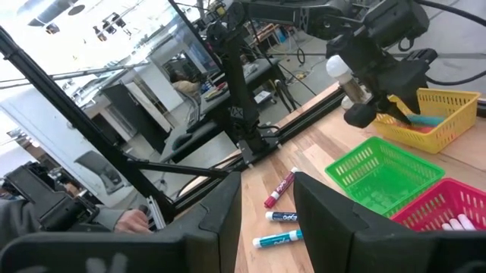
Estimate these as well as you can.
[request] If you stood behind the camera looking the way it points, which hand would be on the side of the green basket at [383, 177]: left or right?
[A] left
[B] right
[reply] [B] right
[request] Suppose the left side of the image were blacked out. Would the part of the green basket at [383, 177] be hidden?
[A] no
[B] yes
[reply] [A] no
